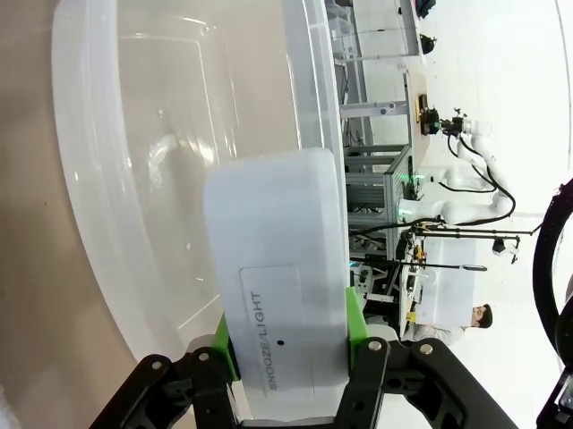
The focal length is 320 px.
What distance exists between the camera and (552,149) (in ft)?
8.12

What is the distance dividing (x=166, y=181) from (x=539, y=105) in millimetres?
3560

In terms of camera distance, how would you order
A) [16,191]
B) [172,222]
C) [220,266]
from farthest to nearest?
[172,222] > [16,191] > [220,266]

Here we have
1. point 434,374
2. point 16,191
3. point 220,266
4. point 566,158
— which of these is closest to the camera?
point 434,374

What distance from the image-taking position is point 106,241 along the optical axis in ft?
0.58

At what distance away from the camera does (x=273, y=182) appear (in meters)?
0.10

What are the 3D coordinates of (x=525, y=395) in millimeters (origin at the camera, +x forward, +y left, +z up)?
(2221, -2275, -1705)

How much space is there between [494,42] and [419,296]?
8.559 ft

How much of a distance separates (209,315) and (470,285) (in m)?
1.97

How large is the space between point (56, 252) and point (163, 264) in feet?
0.29

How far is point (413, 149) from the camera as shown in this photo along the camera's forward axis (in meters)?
1.67

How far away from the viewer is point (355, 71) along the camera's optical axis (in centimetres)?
327.9

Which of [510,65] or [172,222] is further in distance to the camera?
[510,65]

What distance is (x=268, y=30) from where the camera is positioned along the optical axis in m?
0.34

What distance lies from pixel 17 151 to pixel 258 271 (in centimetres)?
15.5

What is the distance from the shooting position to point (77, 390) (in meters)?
0.17

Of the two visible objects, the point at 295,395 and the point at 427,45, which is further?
the point at 427,45

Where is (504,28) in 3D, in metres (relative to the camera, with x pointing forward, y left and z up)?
(2.336, -2.144, 1.924)

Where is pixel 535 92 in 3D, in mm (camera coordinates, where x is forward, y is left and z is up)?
(2398, -2442, 1270)

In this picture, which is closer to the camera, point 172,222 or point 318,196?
point 318,196

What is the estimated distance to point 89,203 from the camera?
17.1 centimetres

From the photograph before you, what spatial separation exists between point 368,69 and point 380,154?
1.15 metres

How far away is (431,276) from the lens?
1931 mm
